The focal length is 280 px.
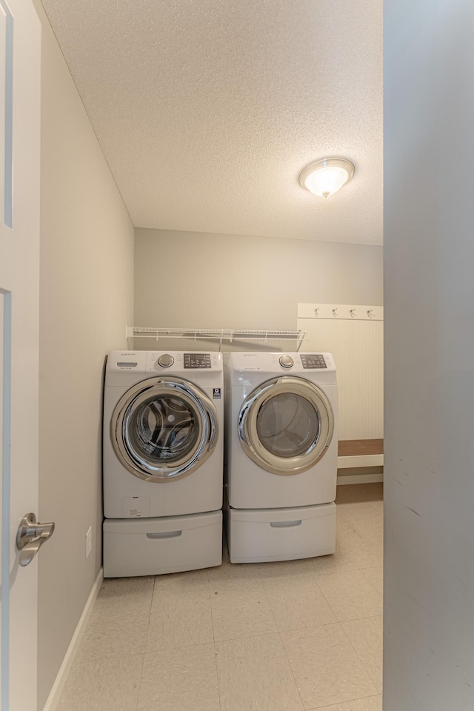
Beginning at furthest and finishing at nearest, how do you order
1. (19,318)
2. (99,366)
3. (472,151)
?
(99,366) → (19,318) → (472,151)

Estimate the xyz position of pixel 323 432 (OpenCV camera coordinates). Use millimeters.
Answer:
(533, 474, 1732)

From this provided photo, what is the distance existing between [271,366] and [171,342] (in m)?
1.15

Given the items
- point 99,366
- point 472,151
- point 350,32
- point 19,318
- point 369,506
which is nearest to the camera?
point 472,151

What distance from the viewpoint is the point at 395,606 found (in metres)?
0.63

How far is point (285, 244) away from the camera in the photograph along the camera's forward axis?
8.87 feet

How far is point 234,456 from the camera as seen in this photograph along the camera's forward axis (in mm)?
1682

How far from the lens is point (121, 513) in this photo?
1.56 meters

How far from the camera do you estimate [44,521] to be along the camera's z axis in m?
0.93

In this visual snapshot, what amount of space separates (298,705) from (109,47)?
2489 millimetres

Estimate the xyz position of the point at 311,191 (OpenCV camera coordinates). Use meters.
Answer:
(0.48, -1.06, 1.82)

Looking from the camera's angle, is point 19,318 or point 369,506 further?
point 369,506

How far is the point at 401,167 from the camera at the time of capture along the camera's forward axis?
0.62 metres

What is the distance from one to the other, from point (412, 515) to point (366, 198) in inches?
83.0

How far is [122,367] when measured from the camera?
1584 mm

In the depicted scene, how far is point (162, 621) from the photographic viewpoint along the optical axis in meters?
1.33

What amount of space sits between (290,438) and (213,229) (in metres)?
1.87

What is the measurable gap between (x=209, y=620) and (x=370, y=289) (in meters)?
2.87

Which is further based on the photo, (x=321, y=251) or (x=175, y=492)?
(x=321, y=251)

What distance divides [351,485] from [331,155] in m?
2.76

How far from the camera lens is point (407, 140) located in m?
0.60

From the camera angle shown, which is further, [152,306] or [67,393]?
[152,306]

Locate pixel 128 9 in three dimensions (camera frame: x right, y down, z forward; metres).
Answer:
(-0.35, -1.12, 0.91)
